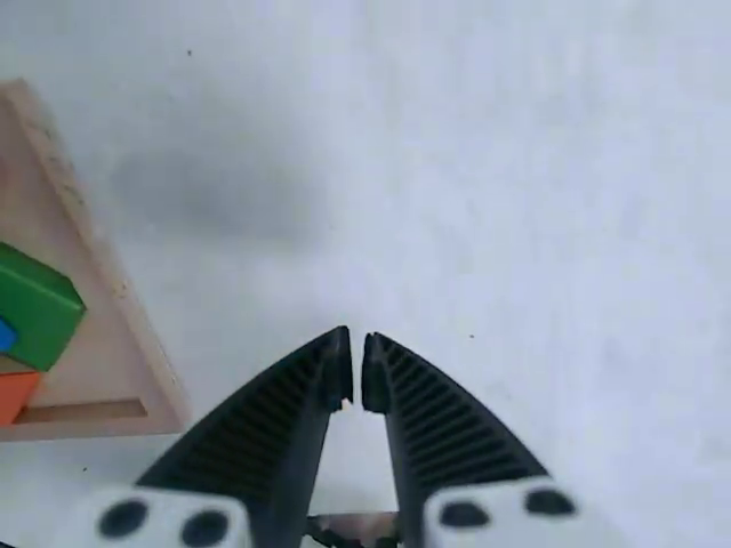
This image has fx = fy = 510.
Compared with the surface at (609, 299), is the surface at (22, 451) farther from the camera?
yes
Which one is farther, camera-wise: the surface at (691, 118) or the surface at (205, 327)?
surface at (205, 327)
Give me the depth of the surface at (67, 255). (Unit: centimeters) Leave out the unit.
14
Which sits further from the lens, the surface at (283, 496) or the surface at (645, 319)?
surface at (645, 319)
